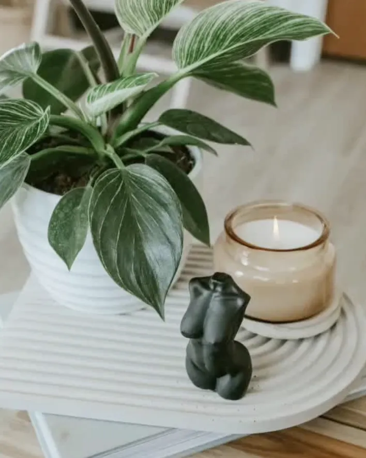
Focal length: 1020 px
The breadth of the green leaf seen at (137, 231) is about 6.3 cm.
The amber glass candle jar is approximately 8.4 cm in width.
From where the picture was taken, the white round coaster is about 78.6 cm away.
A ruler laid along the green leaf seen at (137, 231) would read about 10.6 cm.
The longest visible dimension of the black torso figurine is 8.6 cm.
